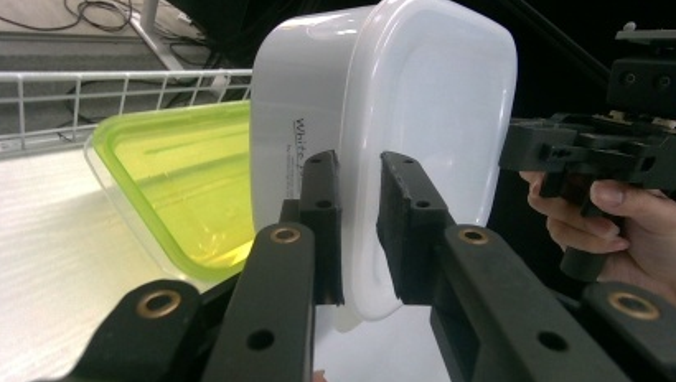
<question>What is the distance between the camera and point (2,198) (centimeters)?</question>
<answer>18.2 cm</answer>
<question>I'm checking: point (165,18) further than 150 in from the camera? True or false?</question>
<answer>false</answer>
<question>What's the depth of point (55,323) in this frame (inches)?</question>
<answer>6.3 in</answer>
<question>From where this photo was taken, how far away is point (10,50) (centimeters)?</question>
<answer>120.5 cm</answer>
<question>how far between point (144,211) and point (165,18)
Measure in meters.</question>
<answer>1.956 m</answer>
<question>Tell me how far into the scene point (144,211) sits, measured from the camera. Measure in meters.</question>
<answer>0.163 m</answer>
